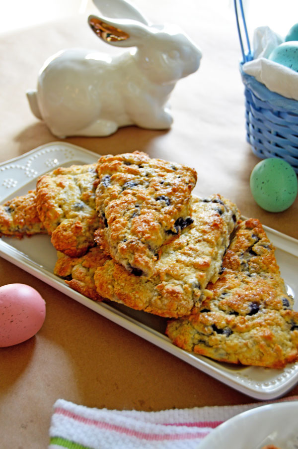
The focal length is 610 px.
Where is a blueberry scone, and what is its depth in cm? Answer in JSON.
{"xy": [176, 264], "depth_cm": 43.9}
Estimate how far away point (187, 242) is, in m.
0.453
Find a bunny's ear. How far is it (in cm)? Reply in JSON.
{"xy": [119, 31], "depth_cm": 57.0}
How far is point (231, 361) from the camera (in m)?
0.415
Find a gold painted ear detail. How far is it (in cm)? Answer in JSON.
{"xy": [107, 31], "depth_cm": 57.3}
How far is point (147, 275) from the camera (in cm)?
43.2
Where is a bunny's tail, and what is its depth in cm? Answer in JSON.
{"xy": [34, 103], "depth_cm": 63.8}
